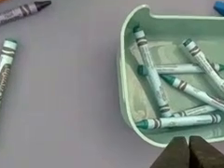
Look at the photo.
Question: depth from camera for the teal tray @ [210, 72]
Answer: 268 mm.

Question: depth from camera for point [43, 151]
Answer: 249 mm.

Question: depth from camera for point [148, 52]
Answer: 253 mm.

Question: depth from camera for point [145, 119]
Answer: 266 mm.

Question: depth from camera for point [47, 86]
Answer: 257 mm.

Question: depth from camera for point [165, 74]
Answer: 273 mm.

